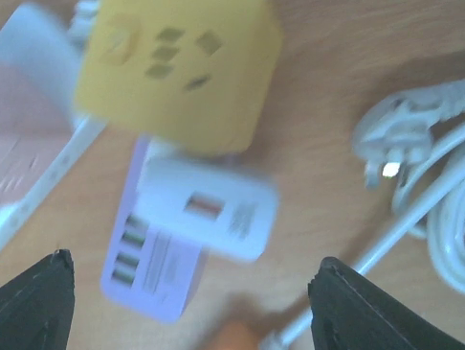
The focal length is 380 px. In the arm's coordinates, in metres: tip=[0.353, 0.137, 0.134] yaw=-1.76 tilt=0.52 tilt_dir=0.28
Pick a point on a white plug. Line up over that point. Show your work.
White plug: at (217, 207)
Going straight down, the gripper lands at: (222, 238)
Error right in the picture ≈ -0.001 m
Error up in the picture ≈ 0.011 m
Picture right, in the arm's axes = (cos(yaw), sin(yaw)) = (cos(-1.76), sin(-1.76)) = (-0.188, -0.982)
Picture up, in the arm's axes = (-sin(yaw), cos(yaw)) = (0.982, -0.188)
Move = error right · picture right + error up · picture up = -0.001 · (-0.188, -0.982) + 0.011 · (0.982, -0.188) = (0.011, -0.001) m
Target = tip + move = (0.353, 0.137) + (0.011, -0.001) = (0.364, 0.136) m
Length of the move = √(0.011² + (-0.001)²) = 0.011 m
Already lined up (within 0.02 m)? 0.011 < 0.02, so yes
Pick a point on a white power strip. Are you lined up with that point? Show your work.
White power strip: at (33, 42)
Going straight down, the gripper lands at: (222, 238)
Error right in the picture ≈ -0.117 m
Error up in the picture ≈ 0.092 m
Picture right, in the arm's axes = (cos(yaw), sin(yaw)) = (cos(-1.76), sin(-1.76)) = (-0.188, -0.982)
Picture up, in the arm's axes = (-sin(yaw), cos(yaw)) = (0.982, -0.188)
Move = error right · picture right + error up · picture up = -0.117 · (-0.188, -0.982) + 0.092 · (0.982, -0.188) = (0.112, 0.098) m
Target = tip + move = (0.353, 0.137) + (0.112, 0.098) = (0.465, 0.235) m
Length of the move = √(0.112² + 0.098²) = 0.149 m
Lined up (within 0.02 m)? 0.149 ≥ 0.02, so no
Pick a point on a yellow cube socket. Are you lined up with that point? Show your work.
Yellow cube socket: at (184, 49)
Going straight down, the gripper lands at: (222, 238)
Error right in the picture ≈ -0.011 m
Error up in the picture ≈ 0.066 m
Picture right, in the arm's axes = (cos(yaw), sin(yaw)) = (cos(-1.76), sin(-1.76)) = (-0.188, -0.982)
Picture up, in the arm's axes = (-sin(yaw), cos(yaw)) = (0.982, -0.188)
Move = error right · picture right + error up · picture up = -0.011 · (-0.188, -0.982) + 0.066 · (0.982, -0.188) = (0.067, -0.002) m
Target = tip + move = (0.353, 0.137) + (0.067, -0.002) = (0.420, 0.135) m
Length of the move = √(0.067² + (-0.002)²) = 0.067 m
Lined up (within 0.02 m)? 0.067 ≥ 0.02, so no
